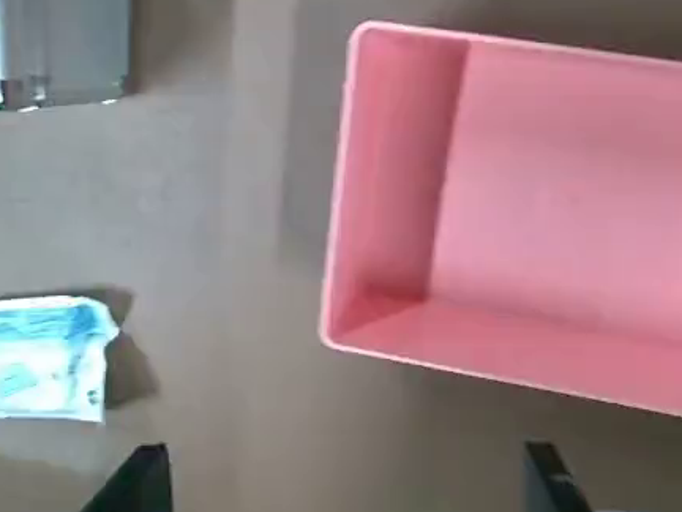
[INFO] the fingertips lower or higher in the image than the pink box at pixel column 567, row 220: Lower.
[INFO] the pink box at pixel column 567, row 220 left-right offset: 15.9 centimetres right.
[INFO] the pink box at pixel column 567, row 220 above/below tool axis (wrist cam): 2.5 centimetres up.
